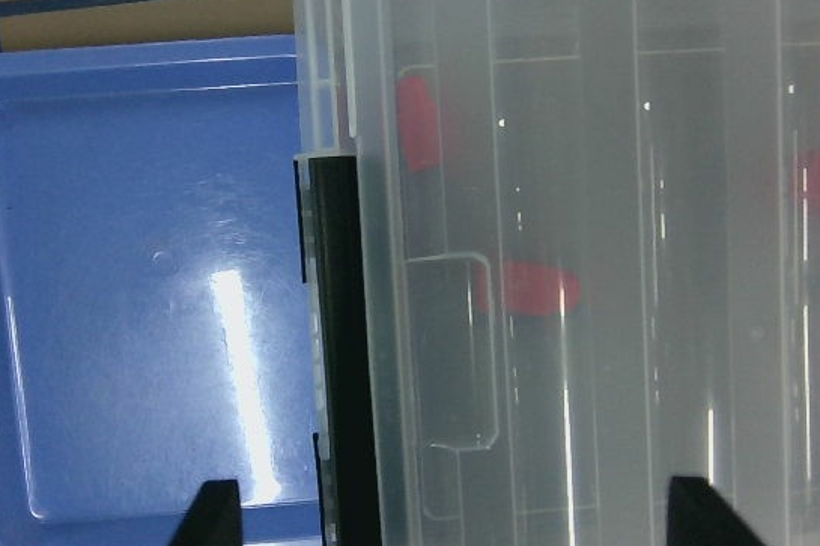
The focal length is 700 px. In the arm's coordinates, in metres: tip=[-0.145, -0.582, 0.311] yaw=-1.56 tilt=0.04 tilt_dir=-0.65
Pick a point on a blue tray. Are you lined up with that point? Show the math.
Blue tray: at (115, 205)
Spot straight below the gripper: (410, 287)
Error right in the picture ≈ -0.194 m
Error up in the picture ≈ 0.057 m
Picture right, in the arm's axes = (cos(yaw), sin(yaw)) = (cos(-1.56), sin(-1.56)) = (0.011, -1.000)
Picture up, in the arm's axes = (-sin(yaw), cos(yaw)) = (1.000, 0.011)
Move = error right × picture right + error up × picture up = -0.194 × (0.011, -1.000) + 0.057 × (1.000, 0.011) = (0.055, 0.195) m
New position = tip + move = (-0.145, -0.582) + (0.055, 0.195) = (-0.090, -0.387) m
Distance to move = √(0.055² + 0.195²) = 0.203 m
Lined up (within 0.02 m)? 0.203 ≥ 0.02, so no
